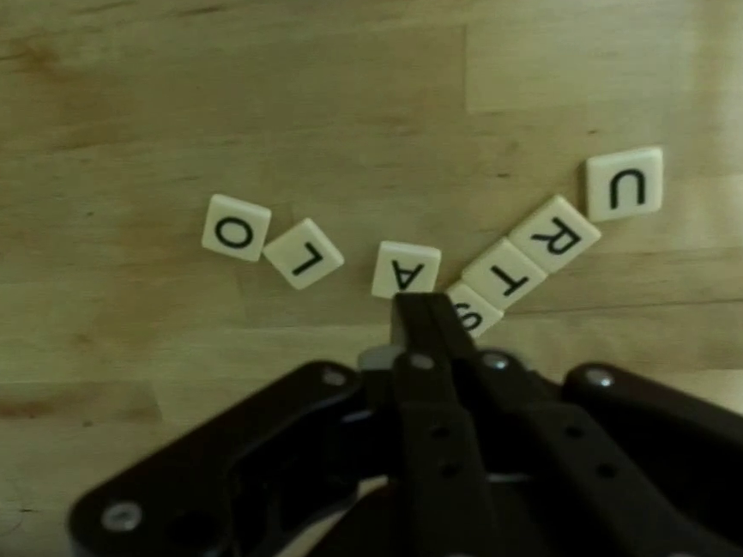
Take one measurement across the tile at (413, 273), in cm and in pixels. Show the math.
Actual size ≈ 1.9 cm
Edge pixels: (375, 266), (436, 278)
Size in the image = sqrt((436 - 375)^2 + (278 - 266)^2) = 62 px
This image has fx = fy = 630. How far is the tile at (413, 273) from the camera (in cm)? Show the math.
Depth = focal length * actual size / size in the image = 630 * 1.9 / 62 = 19.3 cm
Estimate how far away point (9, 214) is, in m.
0.20
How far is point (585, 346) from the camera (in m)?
0.21
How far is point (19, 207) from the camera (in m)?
0.20
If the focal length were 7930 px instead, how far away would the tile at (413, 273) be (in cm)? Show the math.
Depth = focal length * actual size / size in the image = 7930 * 1.9 / 62 = 243.0 cm
